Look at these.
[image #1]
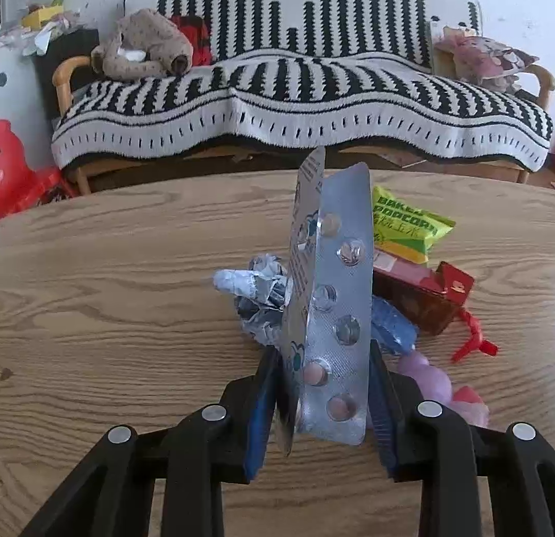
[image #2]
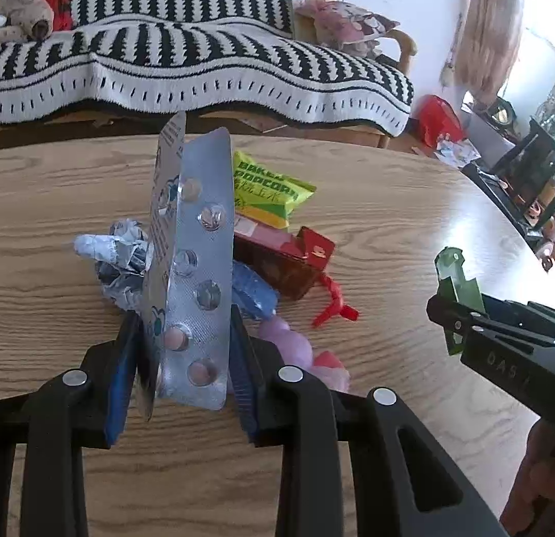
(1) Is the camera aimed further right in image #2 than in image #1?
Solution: yes
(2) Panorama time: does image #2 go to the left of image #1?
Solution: no
